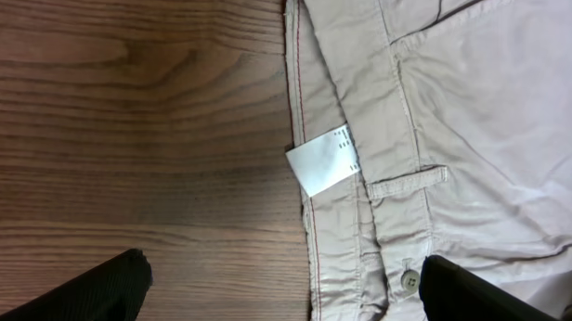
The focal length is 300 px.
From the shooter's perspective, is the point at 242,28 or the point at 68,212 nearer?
the point at 242,28

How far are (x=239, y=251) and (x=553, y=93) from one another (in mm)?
255

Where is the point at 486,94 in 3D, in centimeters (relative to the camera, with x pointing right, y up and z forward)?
(13.8, 4.6, 20.7)

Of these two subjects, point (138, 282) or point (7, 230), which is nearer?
point (138, 282)

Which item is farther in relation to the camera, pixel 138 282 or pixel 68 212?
pixel 68 212

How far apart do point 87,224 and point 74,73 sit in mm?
103

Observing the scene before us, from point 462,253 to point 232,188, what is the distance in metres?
0.20

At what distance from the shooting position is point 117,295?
0.258ft

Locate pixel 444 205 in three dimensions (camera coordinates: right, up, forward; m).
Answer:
(0.124, -0.035, 0.235)

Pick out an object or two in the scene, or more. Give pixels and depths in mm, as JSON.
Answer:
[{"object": "white label", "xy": [323, 160], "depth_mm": 212}, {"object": "button", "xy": [409, 281], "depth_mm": 259}]

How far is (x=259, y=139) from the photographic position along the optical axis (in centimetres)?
20.2

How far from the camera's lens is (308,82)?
0.19 metres

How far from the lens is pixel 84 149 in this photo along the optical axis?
0.19 meters

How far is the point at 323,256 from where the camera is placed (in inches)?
9.47

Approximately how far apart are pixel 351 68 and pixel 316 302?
192 millimetres

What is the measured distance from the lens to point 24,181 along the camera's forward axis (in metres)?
0.20

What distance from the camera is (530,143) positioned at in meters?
0.22

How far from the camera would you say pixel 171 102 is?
7.38 inches
